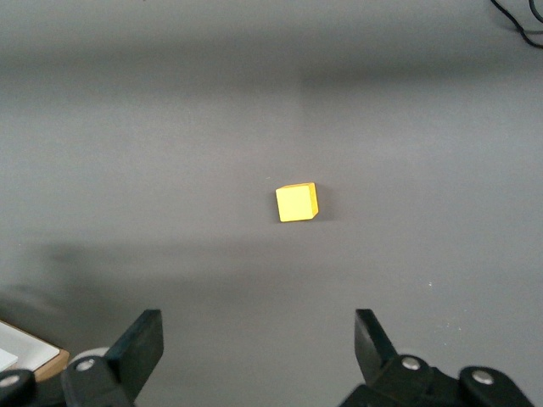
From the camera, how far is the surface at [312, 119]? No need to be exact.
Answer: 51 centimetres
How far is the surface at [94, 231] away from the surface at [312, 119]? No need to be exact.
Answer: 44 centimetres
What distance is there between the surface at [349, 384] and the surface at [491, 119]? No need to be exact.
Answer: 48 centimetres
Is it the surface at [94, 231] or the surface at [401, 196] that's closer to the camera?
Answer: the surface at [401, 196]
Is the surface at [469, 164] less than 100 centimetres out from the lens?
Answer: yes
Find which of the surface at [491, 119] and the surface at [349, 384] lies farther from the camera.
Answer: the surface at [349, 384]
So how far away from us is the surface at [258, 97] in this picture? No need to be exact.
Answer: 52 centimetres
